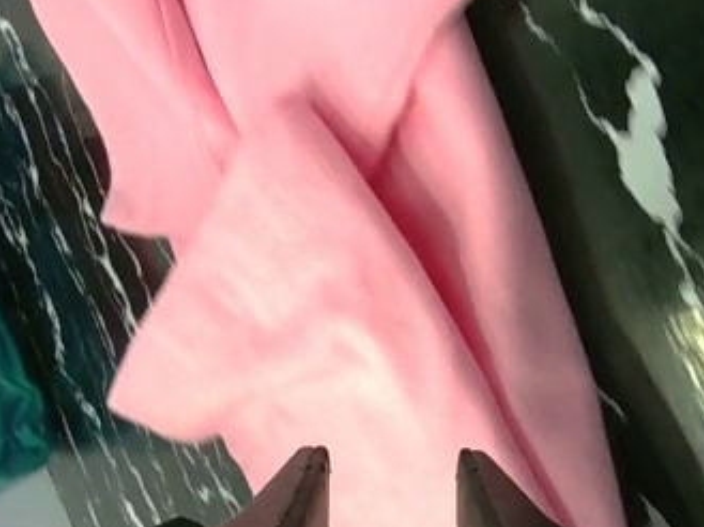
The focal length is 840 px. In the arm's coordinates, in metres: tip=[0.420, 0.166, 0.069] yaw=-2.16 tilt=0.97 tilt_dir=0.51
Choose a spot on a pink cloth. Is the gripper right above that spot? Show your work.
Pink cloth: pixel (247, 1)
Going straight down, the gripper lands at: (587, 383)
Error right in the image ≈ -0.113 m
Error up in the image ≈ 0.069 m
Image right, in the arm's axes = (cos(yaw), sin(yaw)) = (cos(-2.16), sin(-2.16)) = (-0.556, -0.831)
Image up, in the arm's axes = (-sin(yaw), cos(yaw)) = (0.831, -0.556)
Move = error right · image right + error up · image up = -0.113 · (-0.556, -0.831) + 0.069 · (0.831, -0.556) = (0.120, 0.056) m
Goal = tip + move = (0.420, 0.166) + (0.120, 0.056) = (0.540, 0.222) m
Length of the move = √(0.120² + 0.056²) = 0.132 m
Lined up (within 0.02 m)? 0.132 ≥ 0.02, so no
